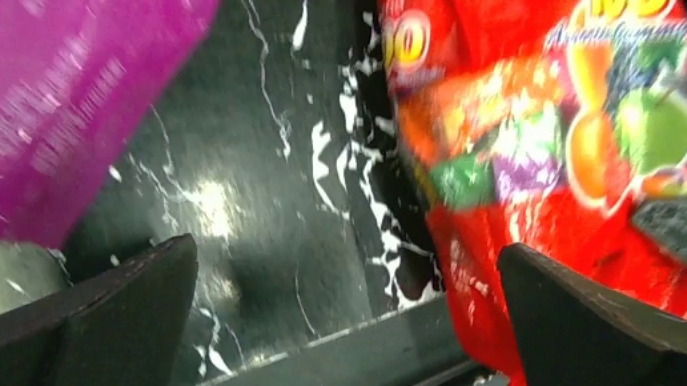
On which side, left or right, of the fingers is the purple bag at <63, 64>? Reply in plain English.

Relative to the end effector, the purple bag at <63, 64> falls on the left.

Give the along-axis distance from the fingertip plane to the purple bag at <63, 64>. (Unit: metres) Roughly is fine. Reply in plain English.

Projected onto the approach axis, the distance from the fingertips to the purple bag at <63, 64> comes to 0.02 meters.

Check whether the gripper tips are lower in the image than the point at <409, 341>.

No.

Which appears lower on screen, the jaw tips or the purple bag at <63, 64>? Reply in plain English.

In the picture, the jaw tips appear lower than the purple bag at <63, 64>.

